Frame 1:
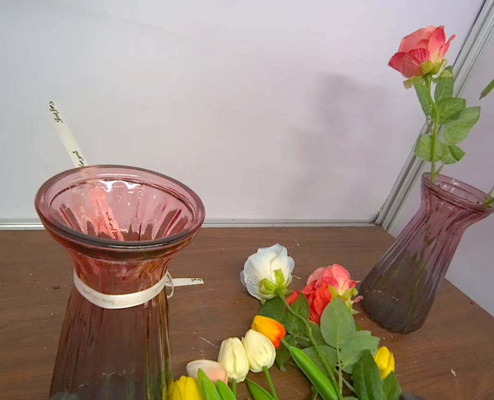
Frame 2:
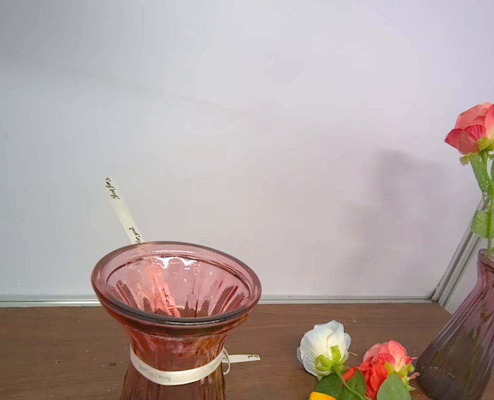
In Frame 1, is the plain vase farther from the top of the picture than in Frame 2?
No.

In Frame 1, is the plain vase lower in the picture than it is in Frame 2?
No.

